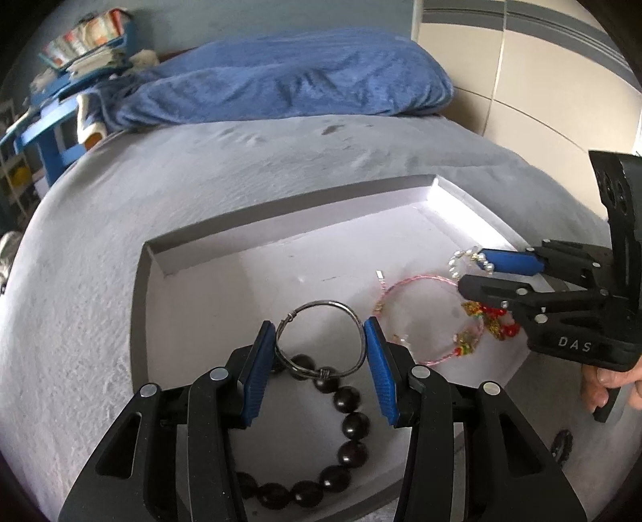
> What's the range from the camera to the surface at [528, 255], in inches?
5.5 in
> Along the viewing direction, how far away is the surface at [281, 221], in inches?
7.5 in
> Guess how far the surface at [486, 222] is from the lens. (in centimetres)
20.4 cm
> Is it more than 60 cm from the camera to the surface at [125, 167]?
nope
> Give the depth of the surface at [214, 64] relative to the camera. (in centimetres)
63.4 cm
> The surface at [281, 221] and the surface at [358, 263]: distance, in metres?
0.068 m
